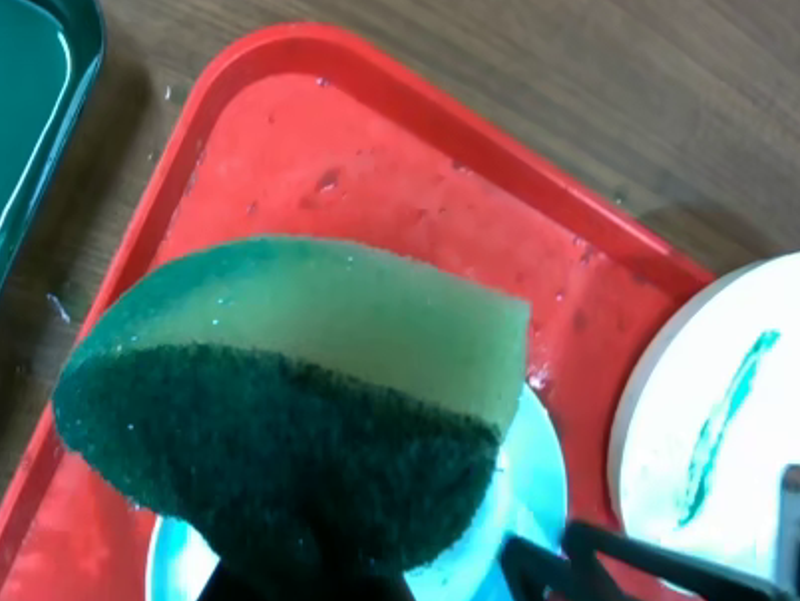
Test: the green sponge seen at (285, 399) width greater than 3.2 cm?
Yep.
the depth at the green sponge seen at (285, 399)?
~2.7 in.
